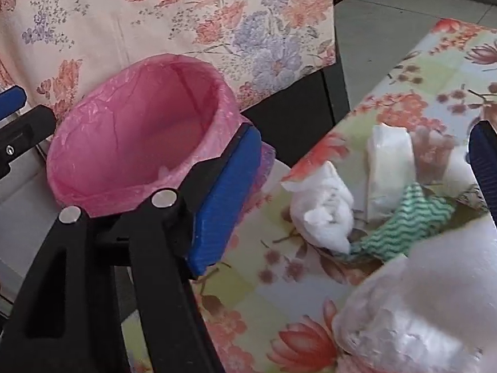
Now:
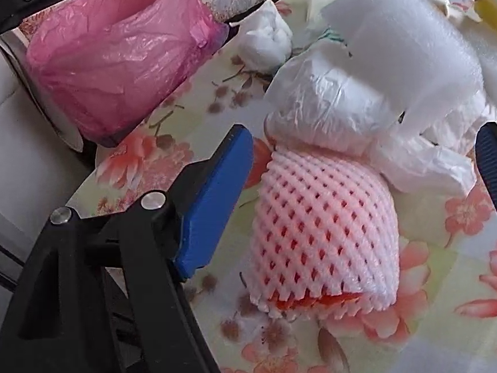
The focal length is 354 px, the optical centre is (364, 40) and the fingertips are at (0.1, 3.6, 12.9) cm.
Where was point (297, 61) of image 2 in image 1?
[373, 300]
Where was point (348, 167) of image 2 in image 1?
out of view
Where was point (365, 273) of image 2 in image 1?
out of view
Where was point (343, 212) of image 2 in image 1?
out of view
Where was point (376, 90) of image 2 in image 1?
[457, 338]
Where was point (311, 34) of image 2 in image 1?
[376, 209]
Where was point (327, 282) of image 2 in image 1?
out of view
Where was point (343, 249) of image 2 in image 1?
out of view
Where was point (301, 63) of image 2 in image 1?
[378, 306]
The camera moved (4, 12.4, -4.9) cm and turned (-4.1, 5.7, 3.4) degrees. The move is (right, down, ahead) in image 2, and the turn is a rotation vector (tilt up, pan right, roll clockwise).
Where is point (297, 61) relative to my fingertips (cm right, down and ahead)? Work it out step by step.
Match in image 1: (373, 300)
Lens distortion: too large to triangulate
Depth by eye ≈ 22.2 cm
Right of the camera = (x - centre x) · depth / focal length = (297 - 364) · 22.2 / 354 = -4.2 cm
Down from the camera = (y - centre y) · depth / focal length = (61 - 40) · 22.2 / 354 = 1.3 cm
Offset = (right, down, depth) - fingertips = (-4.2, 1.3, 22.2) - (0.1, 3.6, 12.9) = (-4.3, -2.3, 9.3) cm
Between the fingers? no
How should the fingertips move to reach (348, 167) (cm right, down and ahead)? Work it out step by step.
Match in image 1: out of view, so can't triangulate
Depth by eye ≈ 18.1 cm
Right of the camera ≈ -0.9 cm
Down from the camera ≈ 6.8 cm
Offset = (right, down, depth) - fingertips = (-0.9, 6.8, 18.1) - (0.1, 3.6, 12.9) = (-1.0, 3.2, 5.2) cm
Between the fingers? no
